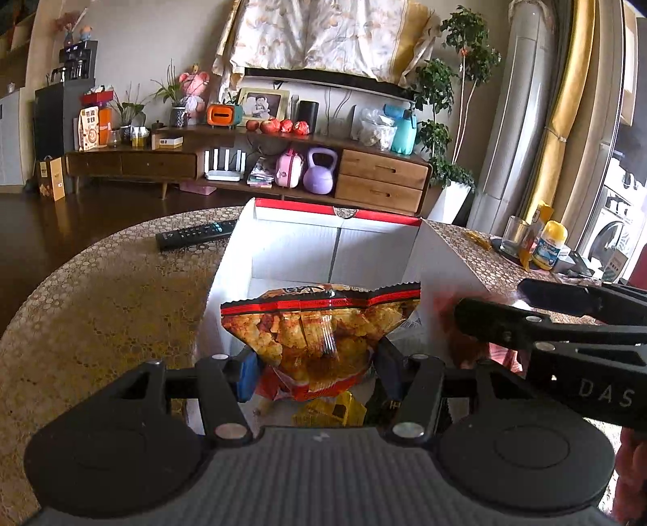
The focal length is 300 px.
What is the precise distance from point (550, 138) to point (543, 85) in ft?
1.050

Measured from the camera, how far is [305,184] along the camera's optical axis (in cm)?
167.1

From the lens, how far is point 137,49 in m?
1.413

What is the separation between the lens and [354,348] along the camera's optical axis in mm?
133

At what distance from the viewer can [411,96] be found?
4.911ft

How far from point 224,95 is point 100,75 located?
1178 mm

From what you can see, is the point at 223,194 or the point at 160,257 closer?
the point at 160,257

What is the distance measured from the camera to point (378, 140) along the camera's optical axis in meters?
1.535

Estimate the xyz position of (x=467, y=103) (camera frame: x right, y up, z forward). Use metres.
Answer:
(0.867, 0.987, 1.455)

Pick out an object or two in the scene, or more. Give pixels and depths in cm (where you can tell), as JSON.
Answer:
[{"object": "TV cabinet", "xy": [251, 162], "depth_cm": 175.0}, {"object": "red band", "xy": [269, 306]}, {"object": "black remote", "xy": [196, 235], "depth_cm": 42.8}, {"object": "yellow packet", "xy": [330, 411]}, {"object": "patterned cloth", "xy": [101, 308], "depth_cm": 27.9}]

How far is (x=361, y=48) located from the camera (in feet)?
4.492

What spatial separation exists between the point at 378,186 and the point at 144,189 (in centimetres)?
157.1

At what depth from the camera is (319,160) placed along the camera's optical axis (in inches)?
64.12

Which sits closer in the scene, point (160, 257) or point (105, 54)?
point (160, 257)

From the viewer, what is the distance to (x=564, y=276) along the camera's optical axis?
543 mm

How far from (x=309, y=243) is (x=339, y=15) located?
5.497 ft

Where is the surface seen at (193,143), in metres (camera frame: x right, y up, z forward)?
(-0.772, 0.765, 1.615)
